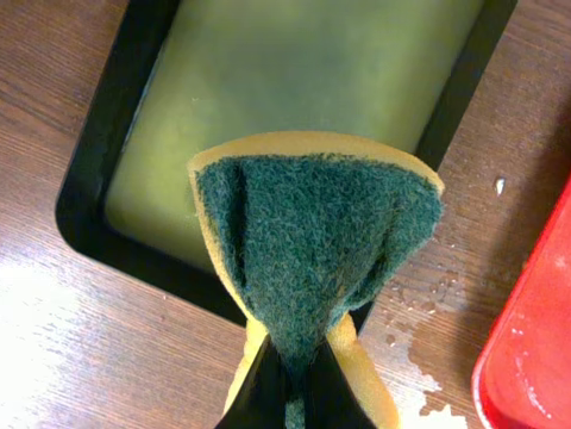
estimated 3D distance, the surface at (42,182) to the surface at (107,167) ... 2.3 inches.
green tray position in the image ... (276,72)
yellow-and-green scouring sponge (x, y) ... (315,238)
